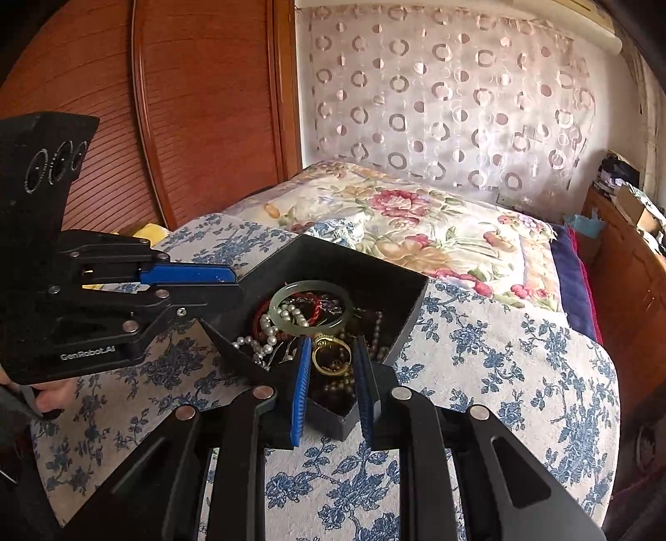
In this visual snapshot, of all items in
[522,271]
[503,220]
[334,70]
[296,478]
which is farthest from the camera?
[334,70]

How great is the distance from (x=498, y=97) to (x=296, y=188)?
155.6cm

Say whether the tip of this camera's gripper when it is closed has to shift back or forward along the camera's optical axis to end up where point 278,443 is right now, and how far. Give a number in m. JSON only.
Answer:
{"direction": "back", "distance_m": 0.064}

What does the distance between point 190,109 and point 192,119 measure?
0.044 metres

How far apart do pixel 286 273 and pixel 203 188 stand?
3.010ft

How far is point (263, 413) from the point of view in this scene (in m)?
0.072

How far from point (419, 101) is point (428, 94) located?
0.097m

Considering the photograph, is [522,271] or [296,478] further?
[522,271]

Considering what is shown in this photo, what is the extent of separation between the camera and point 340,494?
0.401 ft

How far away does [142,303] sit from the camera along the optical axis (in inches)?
3.46

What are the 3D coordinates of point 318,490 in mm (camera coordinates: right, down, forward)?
(-9, 136, 125)

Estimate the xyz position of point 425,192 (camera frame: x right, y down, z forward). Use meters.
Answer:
(0.453, -0.425, 1.129)

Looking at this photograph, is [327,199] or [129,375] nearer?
[129,375]

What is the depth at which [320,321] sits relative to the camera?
20.6 cm

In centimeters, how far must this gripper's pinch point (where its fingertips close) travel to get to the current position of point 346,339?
6.9

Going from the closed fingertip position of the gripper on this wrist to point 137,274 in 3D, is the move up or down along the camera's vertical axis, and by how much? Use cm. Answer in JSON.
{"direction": "up", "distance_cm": 4.0}

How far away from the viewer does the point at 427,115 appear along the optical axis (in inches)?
59.04

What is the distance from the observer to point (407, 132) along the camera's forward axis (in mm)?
1663

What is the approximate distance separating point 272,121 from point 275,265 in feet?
3.991

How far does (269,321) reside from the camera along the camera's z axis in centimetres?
21.1

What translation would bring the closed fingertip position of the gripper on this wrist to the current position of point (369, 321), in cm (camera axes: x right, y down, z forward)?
(2.9, -0.4, 7.4)

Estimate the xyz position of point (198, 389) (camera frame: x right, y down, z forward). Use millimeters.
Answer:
(-112, 91, 181)

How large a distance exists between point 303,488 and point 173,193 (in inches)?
39.39

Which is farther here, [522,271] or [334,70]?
[334,70]

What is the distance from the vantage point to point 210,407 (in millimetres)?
170

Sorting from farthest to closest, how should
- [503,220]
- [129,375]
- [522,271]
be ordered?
[503,220]
[522,271]
[129,375]

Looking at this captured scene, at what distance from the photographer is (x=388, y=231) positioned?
0.881 metres
